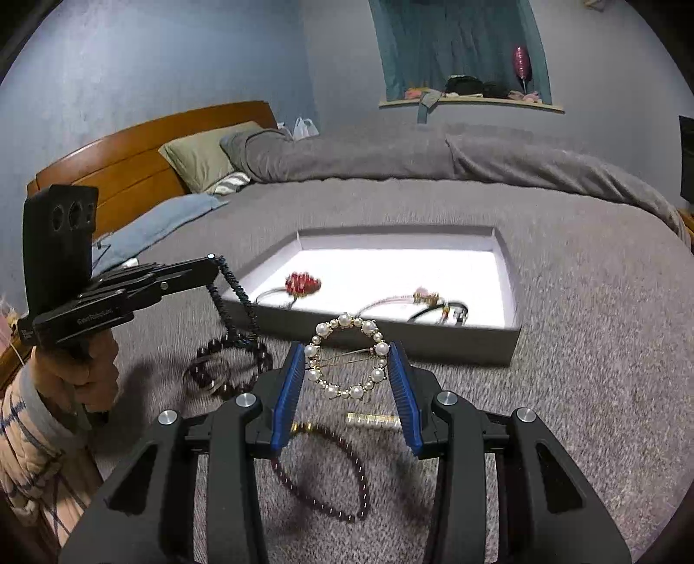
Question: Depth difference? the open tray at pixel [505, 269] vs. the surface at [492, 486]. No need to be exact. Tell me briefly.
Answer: Roughly 138 millimeters.

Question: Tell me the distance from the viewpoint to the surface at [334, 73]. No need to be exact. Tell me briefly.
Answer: The surface at [334, 73] sits about 1925 millimeters away.

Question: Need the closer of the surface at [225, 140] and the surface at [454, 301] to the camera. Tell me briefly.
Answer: Should be the surface at [454, 301].

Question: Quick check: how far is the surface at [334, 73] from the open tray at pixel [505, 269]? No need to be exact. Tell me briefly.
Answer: approx 2598 millimeters

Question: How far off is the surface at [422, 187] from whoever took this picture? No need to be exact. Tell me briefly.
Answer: 629 millimeters or so.

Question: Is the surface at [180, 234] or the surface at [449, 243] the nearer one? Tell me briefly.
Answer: It's the surface at [449, 243].

